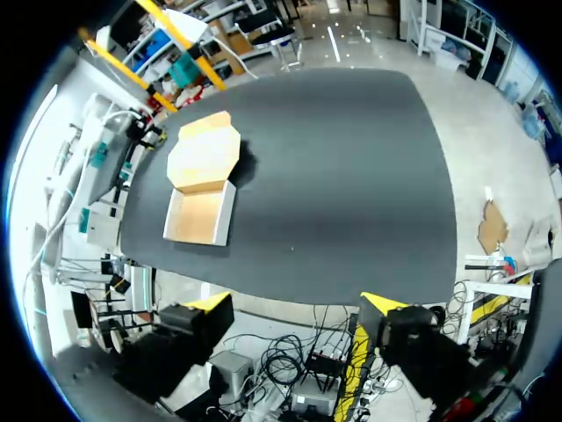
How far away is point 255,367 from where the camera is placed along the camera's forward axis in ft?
2.997

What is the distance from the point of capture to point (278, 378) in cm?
85.5

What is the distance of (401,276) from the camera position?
0.955 feet

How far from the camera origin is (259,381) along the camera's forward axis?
2.745ft

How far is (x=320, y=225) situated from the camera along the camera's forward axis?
351mm

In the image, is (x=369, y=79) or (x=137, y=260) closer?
(x=369, y=79)

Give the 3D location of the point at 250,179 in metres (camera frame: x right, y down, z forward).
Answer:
(-0.100, -0.107, 0.414)

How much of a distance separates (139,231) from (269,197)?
1.829 ft

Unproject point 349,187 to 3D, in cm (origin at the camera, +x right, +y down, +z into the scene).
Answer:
(11.3, -7.6, 35.1)

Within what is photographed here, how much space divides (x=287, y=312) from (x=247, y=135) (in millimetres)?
977

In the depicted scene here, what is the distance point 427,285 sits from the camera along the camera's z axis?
27.2cm

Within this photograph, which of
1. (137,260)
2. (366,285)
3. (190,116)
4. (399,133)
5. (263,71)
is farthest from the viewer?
(263,71)

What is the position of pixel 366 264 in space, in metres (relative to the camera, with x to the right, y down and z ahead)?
(0.134, 0.071, 0.314)

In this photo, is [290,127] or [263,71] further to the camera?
[263,71]

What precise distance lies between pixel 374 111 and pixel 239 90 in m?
0.489

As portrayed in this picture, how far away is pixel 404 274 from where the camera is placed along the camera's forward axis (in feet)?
0.952

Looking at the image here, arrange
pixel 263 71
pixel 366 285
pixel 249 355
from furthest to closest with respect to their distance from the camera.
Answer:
pixel 263 71 → pixel 249 355 → pixel 366 285

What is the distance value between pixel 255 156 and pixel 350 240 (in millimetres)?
298

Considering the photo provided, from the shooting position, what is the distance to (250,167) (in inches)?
16.64

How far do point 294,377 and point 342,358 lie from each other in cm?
32.2

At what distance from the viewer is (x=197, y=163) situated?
40.0 centimetres

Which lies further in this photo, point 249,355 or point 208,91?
point 208,91

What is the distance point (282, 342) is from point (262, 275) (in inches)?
31.82
